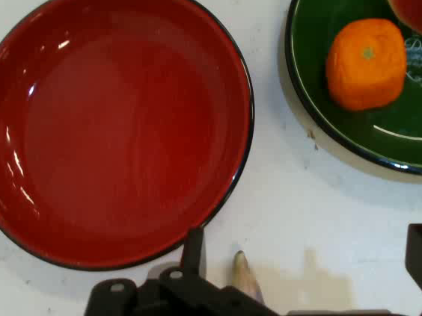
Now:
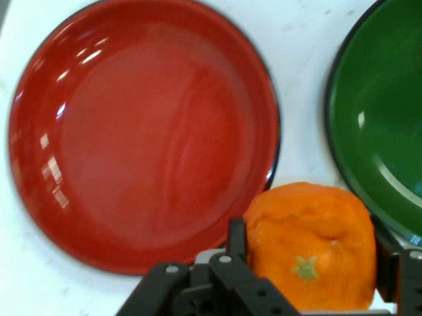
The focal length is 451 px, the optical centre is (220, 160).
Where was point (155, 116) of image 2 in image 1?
[122, 104]
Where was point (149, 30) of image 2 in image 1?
[103, 22]
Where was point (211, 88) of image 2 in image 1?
[174, 67]
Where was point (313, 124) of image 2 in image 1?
[277, 83]
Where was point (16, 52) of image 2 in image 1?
out of view
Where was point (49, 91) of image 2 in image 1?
[7, 96]
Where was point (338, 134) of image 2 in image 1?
[305, 81]
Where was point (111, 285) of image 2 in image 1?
hidden
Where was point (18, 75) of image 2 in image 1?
out of view
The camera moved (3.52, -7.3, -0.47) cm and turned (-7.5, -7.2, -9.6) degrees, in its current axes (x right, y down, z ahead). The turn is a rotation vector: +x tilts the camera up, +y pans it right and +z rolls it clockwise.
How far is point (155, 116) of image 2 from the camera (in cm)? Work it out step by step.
In image 1: (122, 104)
Lens distortion: small
Without the rotation = (122, 104) rotated by (7.5, 7.2, 9.6) degrees = (194, 33)
Disparity in y = 33 - 116 = -83 px
Pixels from centre = 33 - 160 = -127 px
Depth = (focal length * move down - pixels from centre * move ahead) / disparity = (451 * (-7.3) - (-127) * (-0.47)) / (-83) = (-3292.3 - 59.69) / (-83) = -3351.99 / (-83) = 40.4 cm
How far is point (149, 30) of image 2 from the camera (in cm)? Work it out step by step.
In image 1: (103, 22)
Lens distortion: small
Without the rotation = (103, 22) rotated by (7.5, 7.2, 9.6) degrees = (187, -55)
Disparity in y = -55 - 30 = -85 px
Pixels from centre = -55 - 160 = -215 px
Depth = (focal length * move down - pixels from centre * move ahead) / disparity = (451 * (-7.3) - (-215) * (-0.47)) / (-85) = (-3292.3 - 101.05) / (-85) = -3393.35 / (-85) = 39.9 cm
